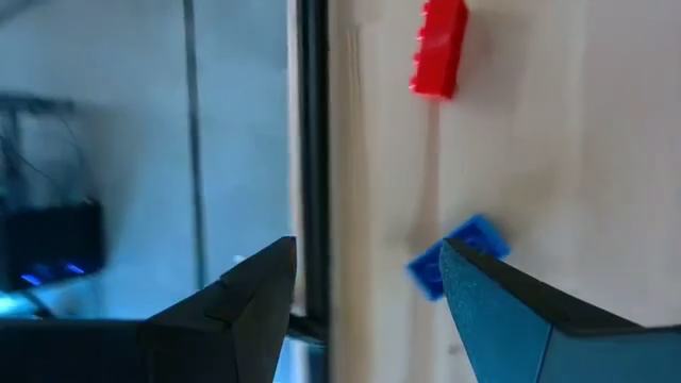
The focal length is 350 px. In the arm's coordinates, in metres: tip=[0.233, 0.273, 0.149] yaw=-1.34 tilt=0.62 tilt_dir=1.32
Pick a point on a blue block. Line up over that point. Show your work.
Blue block: at (479, 233)
Spot straight below the gripper: (478, 207)
Error right in the picture ≈ 0.005 m
Error up in the picture ≈ -0.015 m
Picture right, in the arm's axes = (cos(yaw), sin(yaw)) = (cos(-1.34), sin(-1.34)) = (0.229, -0.973)
Picture up, in the arm's axes = (-sin(yaw), cos(yaw)) = (0.973, 0.229)
Move = error right × picture right + error up × picture up = 0.005 × (0.229, -0.973) + (-0.015) × (0.973, 0.229) = (-0.013, -0.008) m
Target = tip + move = (0.233, 0.273) + (-0.013, -0.008) = (0.220, 0.265) m
Distance to move = √((-0.013)² + (-0.008)²) = 0.015 m
Lined up before the move (within 0.02 m)? 0.015 < 0.02, so yes
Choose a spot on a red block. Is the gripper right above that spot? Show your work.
Red block: at (433, 83)
Spot straight below the gripper: (478, 207)
Error right in the picture ≈ -0.023 m
Error up in the picture ≈ 0.082 m
Picture right, in the arm's axes = (cos(yaw), sin(yaw)) = (cos(-1.34), sin(-1.34)) = (0.229, -0.973)
Picture up, in the arm's axes = (-sin(yaw), cos(yaw)) = (0.973, 0.229)
Move = error right × picture right + error up × picture up = -0.023 × (0.229, -0.973) + 0.082 × (0.973, 0.229) = (0.075, 0.041) m
Target = tip + move = (0.233, 0.273) + (0.075, 0.041) = (0.308, 0.314) m
Distance to move = √(0.075² + 0.041²) = 0.085 m
Lined up (within 0.02 m)? 0.085 ≥ 0.02, so no
